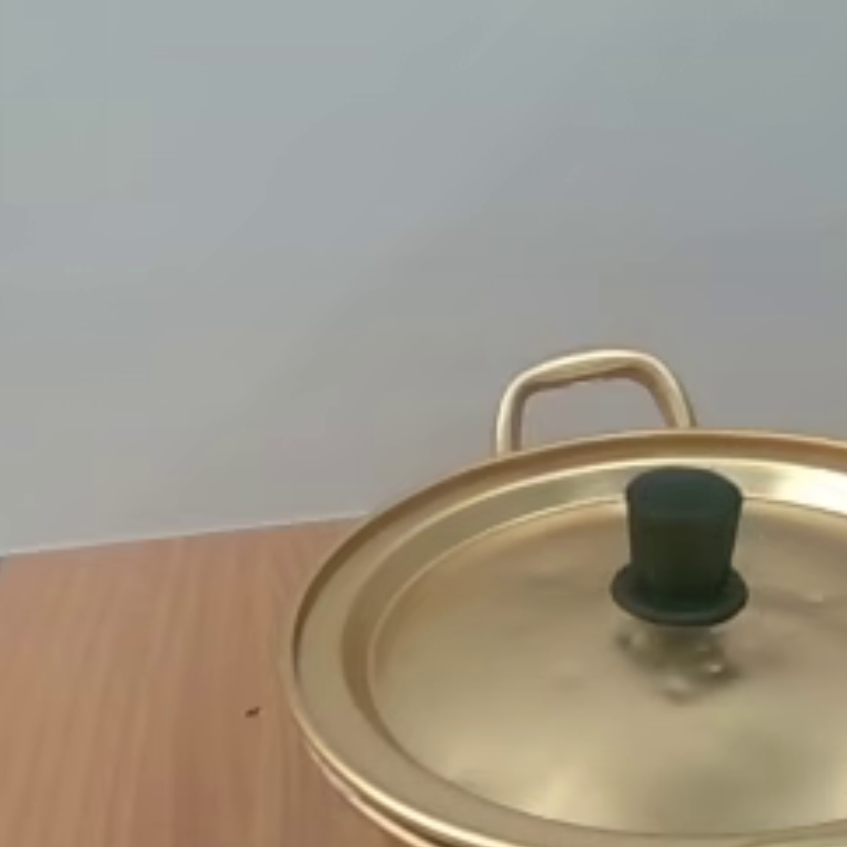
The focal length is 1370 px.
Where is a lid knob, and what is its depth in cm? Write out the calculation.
Position in the image: (680, 509)
Edge pixels: (680, 467), (680, 624)
Size in pixels = 624 - 467 = 157 px
Physical size ≈ 3.2 cm
Distance = focal length × physical size / size in pixels = 1370 × 3.2 / 157 = 27.9 cm
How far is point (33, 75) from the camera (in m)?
0.42
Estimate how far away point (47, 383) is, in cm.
46.7
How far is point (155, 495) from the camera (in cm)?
49.0
